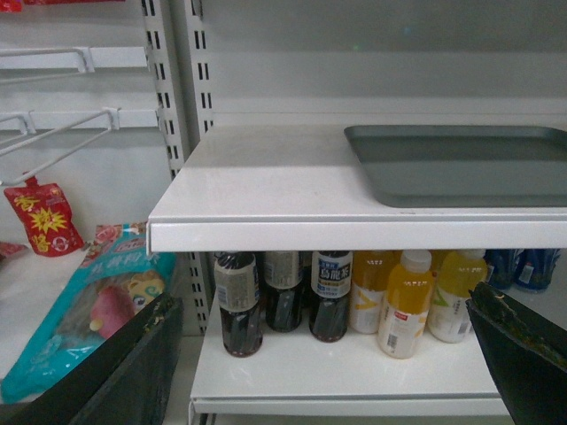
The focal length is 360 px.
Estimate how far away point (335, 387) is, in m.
0.528
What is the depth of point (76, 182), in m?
0.703
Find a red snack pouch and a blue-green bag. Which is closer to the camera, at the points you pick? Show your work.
Red snack pouch: pixel (40, 217), depth ≈ 67.8 cm
Blue-green bag: pixel (98, 302), depth ≈ 53.7 cm
Depths: 53.7 < 67.8
Closer: blue-green bag
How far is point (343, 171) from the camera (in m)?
0.470
